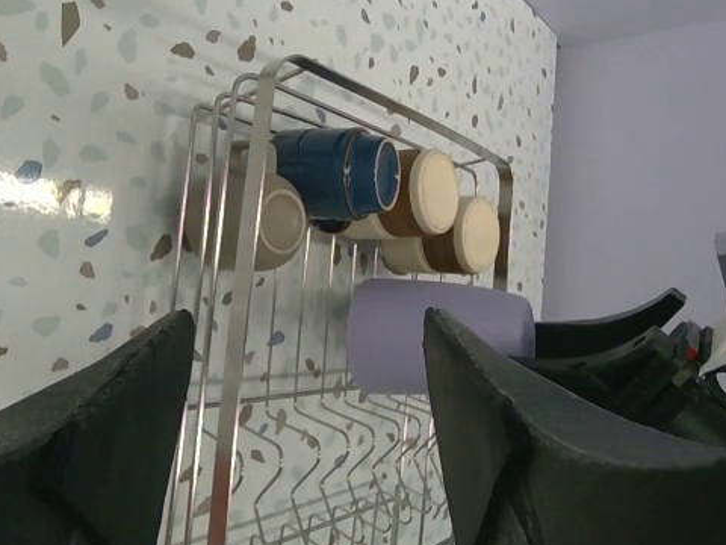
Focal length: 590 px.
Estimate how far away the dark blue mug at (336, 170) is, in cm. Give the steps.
Actual size ≈ 6.1 cm
Edges: (336, 129), (336, 220)
Size in the image = 220 - 129 = 91 px
Distance from the camera = focal length × actual size / size in the image = 590 × 6.1 / 91 = 39.5 cm
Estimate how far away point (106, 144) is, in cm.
35.7
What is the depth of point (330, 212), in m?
0.401
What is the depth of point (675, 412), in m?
0.283
